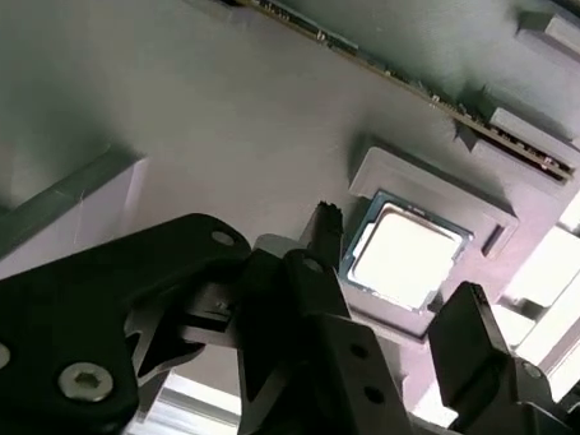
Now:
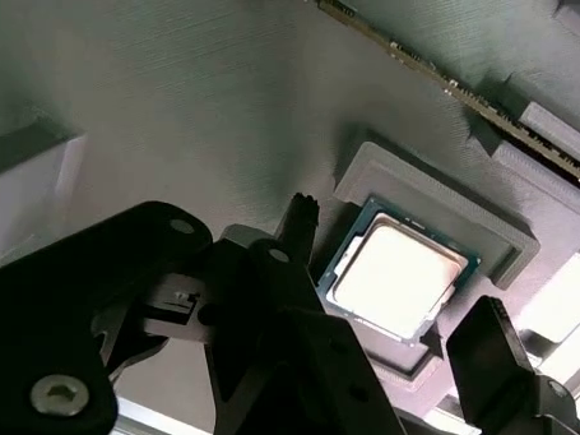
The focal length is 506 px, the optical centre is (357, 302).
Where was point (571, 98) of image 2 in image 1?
[536, 100]
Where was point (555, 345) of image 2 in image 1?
[545, 309]
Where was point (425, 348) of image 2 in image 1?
[432, 315]
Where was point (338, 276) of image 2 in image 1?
[356, 257]
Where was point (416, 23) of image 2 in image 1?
[405, 51]
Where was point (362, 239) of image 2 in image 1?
[374, 225]
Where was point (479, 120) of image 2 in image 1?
[460, 124]
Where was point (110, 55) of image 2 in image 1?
[167, 94]
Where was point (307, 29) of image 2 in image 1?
[320, 63]
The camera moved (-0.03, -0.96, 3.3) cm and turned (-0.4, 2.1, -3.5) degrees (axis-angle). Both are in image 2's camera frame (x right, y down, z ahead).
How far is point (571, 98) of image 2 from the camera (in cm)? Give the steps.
In image 1: (536, 100)
Lens distortion: small
With the camera's turn undone = (536, 100) rotated by (0.4, -2.1, 3.5) degrees = (528, 109)
Disparity in x = 528 − 571 = -43 px
Pixels from centre = 528 − 357 = 171 px
Depth = (focal length × move right − pixels from centre × move ahead) ÷ disparity = (506 × (-0.03) − 171 × 3.3) ÷ (-43) = (-15.18 − 564.3) ÷ (-43) = -579.48 ÷ (-43) = 13.5 cm
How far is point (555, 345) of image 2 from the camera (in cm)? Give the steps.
In image 1: (545, 309)
Lens distortion: small
With the camera's turn undone = (545, 309) rotated by (0.4, -2.1, 3.5) degrees = (523, 316)
Disparity in x = 523 − 555 = -32 px
Pixels from centre = 523 − 357 = 166 px
Depth = (focal length × move right − pixels from centre × move ahead) ÷ disparity = (506 × (-0.03) − 166 × 3.3) ÷ (-32) = (-15.18 − 547.8) ÷ (-32) = -562.98 ÷ (-32) = 17.6 cm
